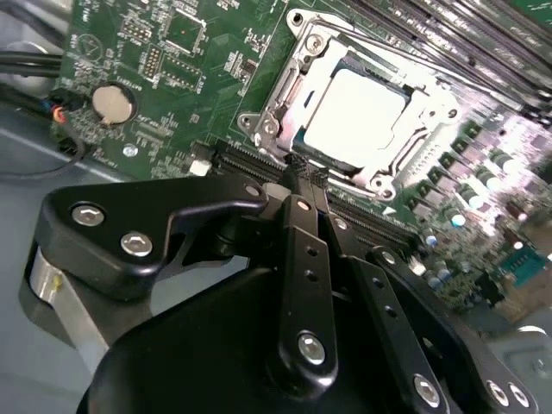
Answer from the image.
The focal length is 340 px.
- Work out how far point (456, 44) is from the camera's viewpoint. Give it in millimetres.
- 160 mm
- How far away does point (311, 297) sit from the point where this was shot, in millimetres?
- 75 mm
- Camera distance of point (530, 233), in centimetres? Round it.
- 21 cm
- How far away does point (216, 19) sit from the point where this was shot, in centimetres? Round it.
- 16 cm
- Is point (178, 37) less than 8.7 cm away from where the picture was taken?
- no
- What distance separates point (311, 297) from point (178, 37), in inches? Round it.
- 6 in
